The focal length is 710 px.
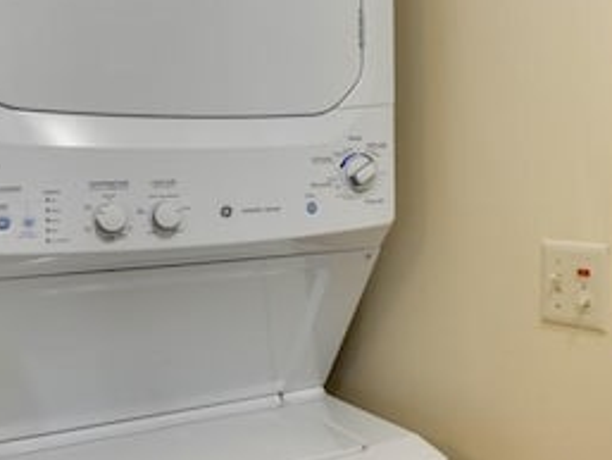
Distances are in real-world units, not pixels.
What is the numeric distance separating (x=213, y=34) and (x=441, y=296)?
665mm

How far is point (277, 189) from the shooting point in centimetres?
120

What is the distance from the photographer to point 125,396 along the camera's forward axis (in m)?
1.36

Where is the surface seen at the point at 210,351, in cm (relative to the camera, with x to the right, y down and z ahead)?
(-17, 23, 138)

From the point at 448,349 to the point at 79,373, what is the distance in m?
0.68

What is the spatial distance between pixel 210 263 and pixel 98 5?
0.45 meters

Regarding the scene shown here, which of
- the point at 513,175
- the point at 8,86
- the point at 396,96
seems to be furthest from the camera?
the point at 396,96

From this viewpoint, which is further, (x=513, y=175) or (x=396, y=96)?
(x=396, y=96)

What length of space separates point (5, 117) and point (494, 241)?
81 centimetres

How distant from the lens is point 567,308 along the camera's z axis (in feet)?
3.79

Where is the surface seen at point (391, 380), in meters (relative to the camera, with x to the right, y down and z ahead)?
(0.20, 0.33, 1.57)

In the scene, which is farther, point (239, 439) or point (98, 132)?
point (239, 439)

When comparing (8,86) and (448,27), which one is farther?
(448,27)

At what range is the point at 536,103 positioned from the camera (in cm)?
120

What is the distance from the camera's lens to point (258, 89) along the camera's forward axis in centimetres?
119

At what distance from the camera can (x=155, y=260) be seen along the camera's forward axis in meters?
1.24

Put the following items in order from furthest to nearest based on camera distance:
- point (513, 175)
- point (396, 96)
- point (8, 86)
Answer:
point (396, 96)
point (513, 175)
point (8, 86)

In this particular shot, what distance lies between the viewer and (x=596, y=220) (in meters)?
1.11

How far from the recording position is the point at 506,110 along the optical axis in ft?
4.14

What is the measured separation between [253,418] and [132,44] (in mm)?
725

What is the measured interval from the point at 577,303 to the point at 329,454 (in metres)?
0.49

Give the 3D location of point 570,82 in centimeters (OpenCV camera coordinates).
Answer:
(45, -25, 115)

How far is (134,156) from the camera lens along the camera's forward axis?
1.11 metres
